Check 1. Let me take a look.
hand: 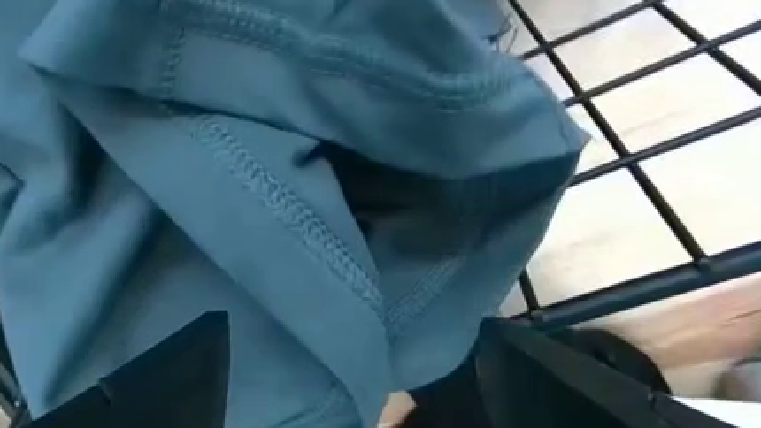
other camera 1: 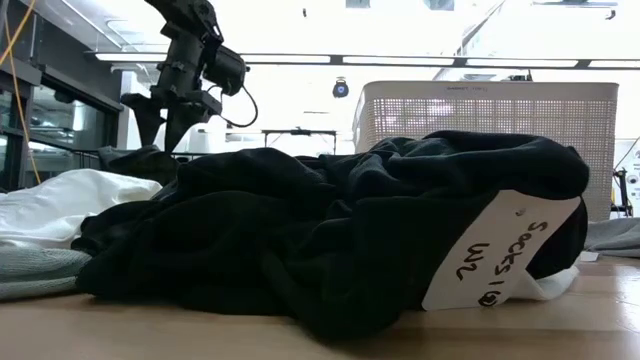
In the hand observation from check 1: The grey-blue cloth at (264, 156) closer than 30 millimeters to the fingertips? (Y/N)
N

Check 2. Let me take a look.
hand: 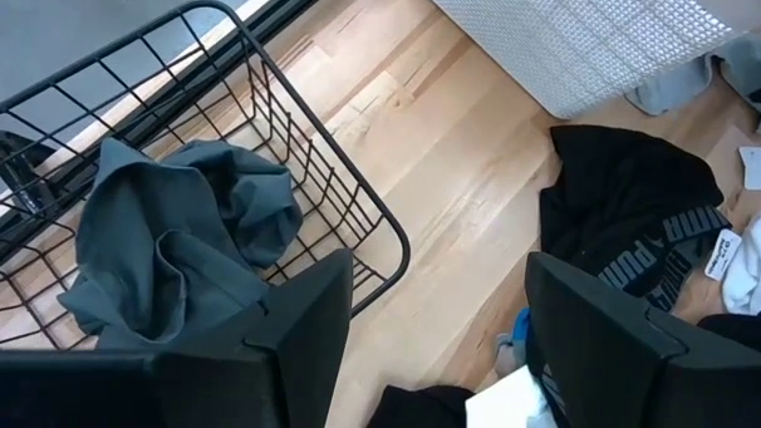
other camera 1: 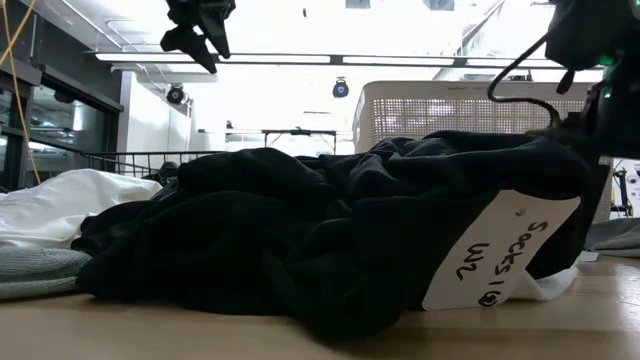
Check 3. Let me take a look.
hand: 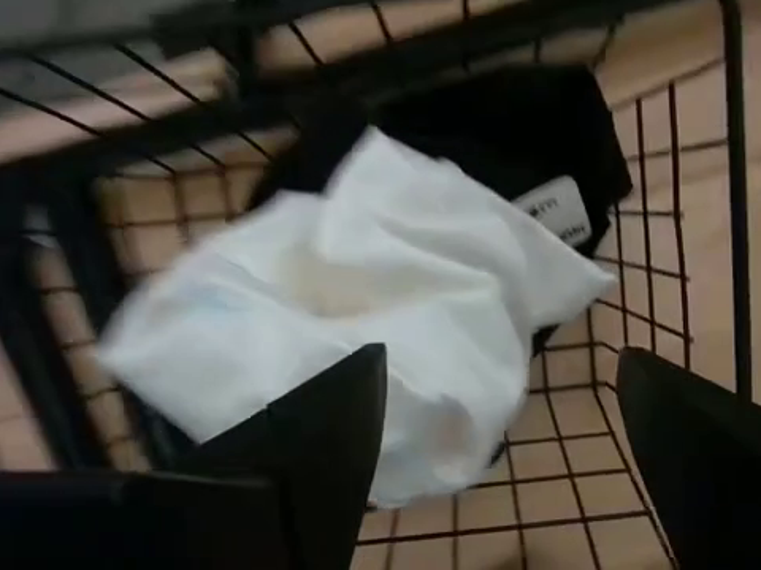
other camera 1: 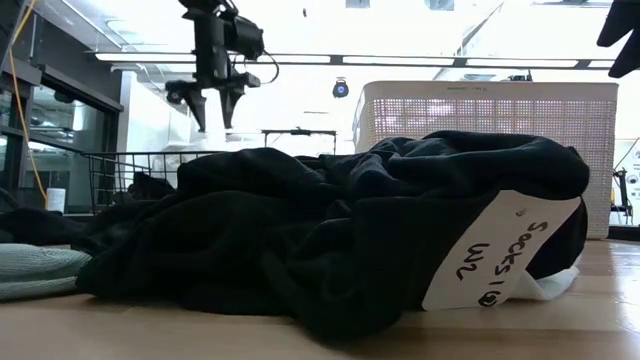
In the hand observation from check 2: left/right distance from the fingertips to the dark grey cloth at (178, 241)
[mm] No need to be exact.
For the dark grey cloth at (178, 241): 150 millimeters left.

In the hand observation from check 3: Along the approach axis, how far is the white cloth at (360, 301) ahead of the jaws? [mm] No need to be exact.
68 millimeters from the fingertips.

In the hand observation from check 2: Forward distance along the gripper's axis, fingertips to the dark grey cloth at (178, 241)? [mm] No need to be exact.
Approximately 128 millimeters.

